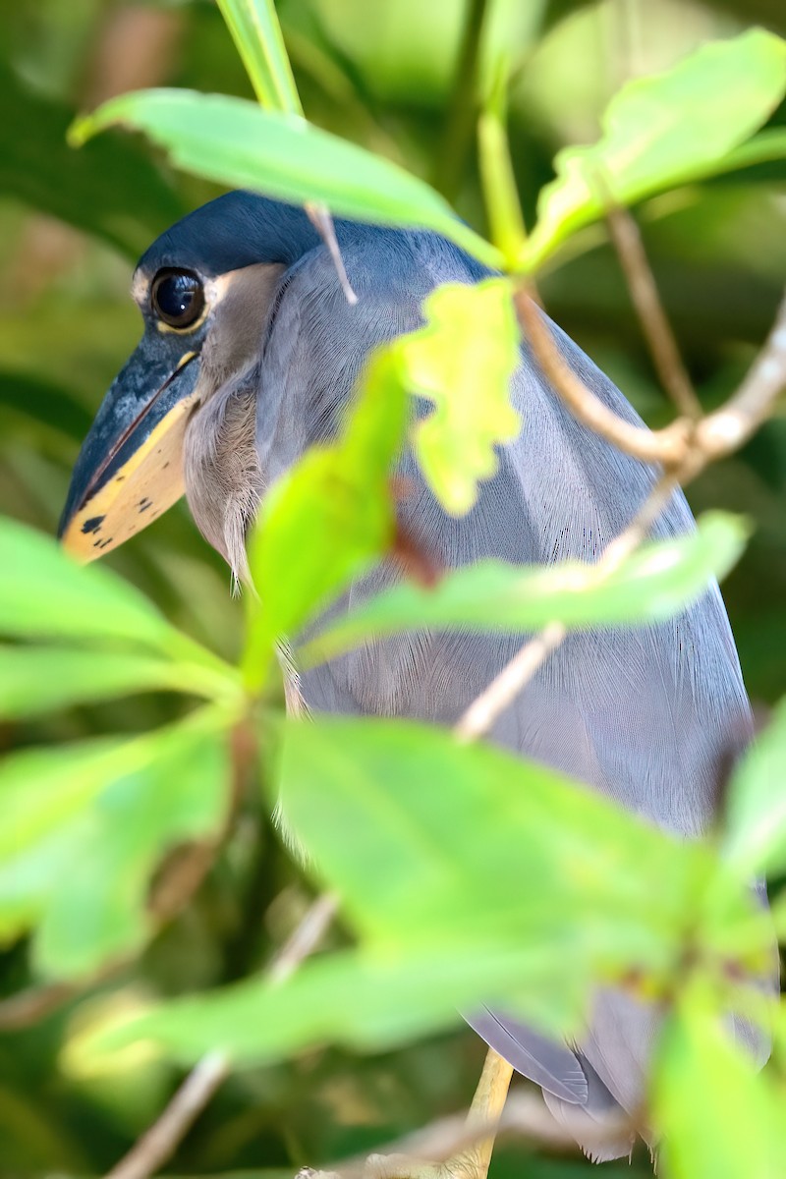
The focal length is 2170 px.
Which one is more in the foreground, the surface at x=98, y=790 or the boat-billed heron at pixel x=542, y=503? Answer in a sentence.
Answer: In this photo, of the surface at x=98, y=790 and the boat-billed heron at pixel x=542, y=503, the one closer to the camera is the surface at x=98, y=790.
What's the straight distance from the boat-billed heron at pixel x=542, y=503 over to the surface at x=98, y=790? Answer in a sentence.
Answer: The actual distance between the boat-billed heron at pixel x=542, y=503 and the surface at x=98, y=790 is close to 27 cm.
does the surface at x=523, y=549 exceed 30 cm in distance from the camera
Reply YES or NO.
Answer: YES
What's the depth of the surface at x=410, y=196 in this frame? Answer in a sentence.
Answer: The camera sees the surface at x=410, y=196 at a depth of 30 cm.
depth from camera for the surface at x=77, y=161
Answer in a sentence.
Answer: From the lens, the surface at x=77, y=161 is about 73 cm away.
